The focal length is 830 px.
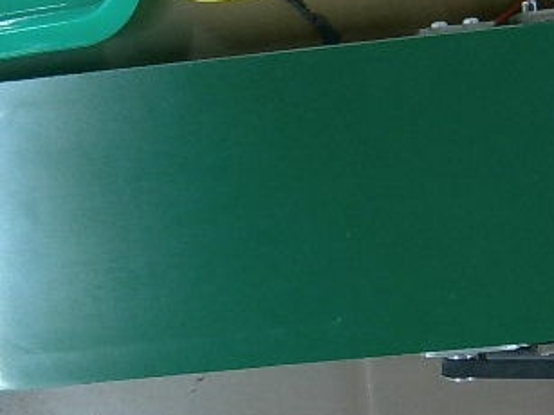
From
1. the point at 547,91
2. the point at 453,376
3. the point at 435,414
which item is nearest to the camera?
the point at 547,91

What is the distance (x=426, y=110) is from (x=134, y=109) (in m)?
0.134

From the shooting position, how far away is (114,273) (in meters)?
0.402

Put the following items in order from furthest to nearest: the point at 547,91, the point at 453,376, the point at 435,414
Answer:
the point at 435,414
the point at 453,376
the point at 547,91

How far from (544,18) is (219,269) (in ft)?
0.615

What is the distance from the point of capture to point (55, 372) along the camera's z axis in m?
0.410

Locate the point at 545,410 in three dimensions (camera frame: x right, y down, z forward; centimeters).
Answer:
(15.7, 11.9, 47.6)

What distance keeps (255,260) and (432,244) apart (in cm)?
8.4

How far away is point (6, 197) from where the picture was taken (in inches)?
15.72

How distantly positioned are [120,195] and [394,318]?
0.469ft

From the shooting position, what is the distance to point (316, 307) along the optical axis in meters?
0.400

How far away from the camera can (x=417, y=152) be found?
0.387 metres

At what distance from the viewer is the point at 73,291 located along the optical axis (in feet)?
1.326

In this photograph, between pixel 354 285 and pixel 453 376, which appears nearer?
pixel 354 285

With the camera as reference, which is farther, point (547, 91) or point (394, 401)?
point (394, 401)

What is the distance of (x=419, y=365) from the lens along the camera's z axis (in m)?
0.476

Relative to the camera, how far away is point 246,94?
38.7cm

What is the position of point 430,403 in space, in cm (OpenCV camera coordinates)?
(9.0, 11.5, 47.9)

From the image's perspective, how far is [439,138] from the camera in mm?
385

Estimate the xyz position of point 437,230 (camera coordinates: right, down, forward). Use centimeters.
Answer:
(7.6, 1.1, 39.1)

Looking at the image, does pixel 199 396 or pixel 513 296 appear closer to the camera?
pixel 513 296

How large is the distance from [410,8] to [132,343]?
22.6 centimetres

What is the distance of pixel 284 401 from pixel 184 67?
207 mm
